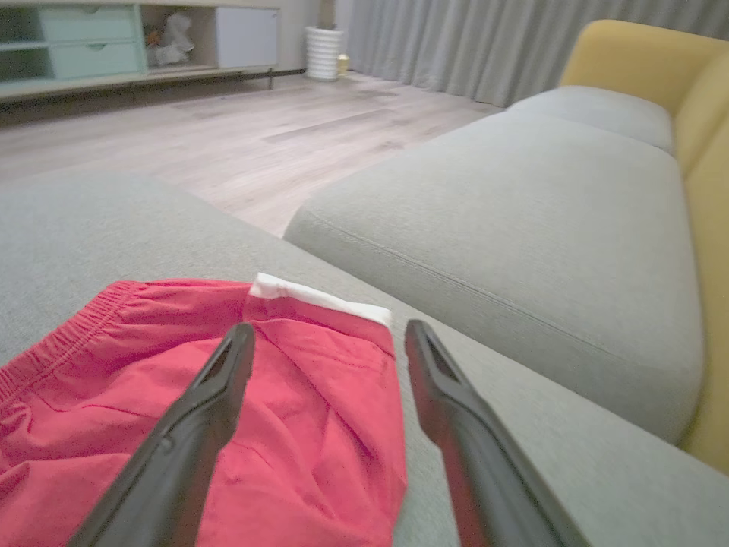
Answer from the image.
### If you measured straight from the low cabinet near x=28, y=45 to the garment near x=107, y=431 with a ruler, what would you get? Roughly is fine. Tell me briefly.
Around 84 inches, point to point.

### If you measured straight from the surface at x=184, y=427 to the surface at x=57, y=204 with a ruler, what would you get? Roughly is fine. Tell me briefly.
Around 18 inches, point to point.

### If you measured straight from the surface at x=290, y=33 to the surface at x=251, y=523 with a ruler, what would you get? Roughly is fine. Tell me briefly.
Around 141 inches, point to point.

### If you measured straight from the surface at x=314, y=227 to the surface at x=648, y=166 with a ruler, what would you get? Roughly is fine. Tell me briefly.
Around 33 inches, point to point.

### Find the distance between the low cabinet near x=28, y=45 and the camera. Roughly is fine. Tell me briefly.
Somewhere near 58 inches.

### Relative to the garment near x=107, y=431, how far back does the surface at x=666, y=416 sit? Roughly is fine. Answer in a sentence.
It's 9 inches deeper.

